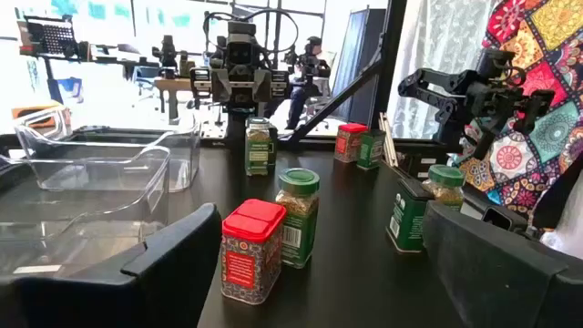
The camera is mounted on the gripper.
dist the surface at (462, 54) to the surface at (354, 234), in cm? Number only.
225.3
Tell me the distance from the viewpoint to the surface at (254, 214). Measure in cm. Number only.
28.8
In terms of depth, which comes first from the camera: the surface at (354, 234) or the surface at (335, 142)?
surface at (354, 234)
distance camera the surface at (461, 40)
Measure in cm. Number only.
209.6
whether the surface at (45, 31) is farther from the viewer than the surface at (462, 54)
yes
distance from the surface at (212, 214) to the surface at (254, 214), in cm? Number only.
19.6
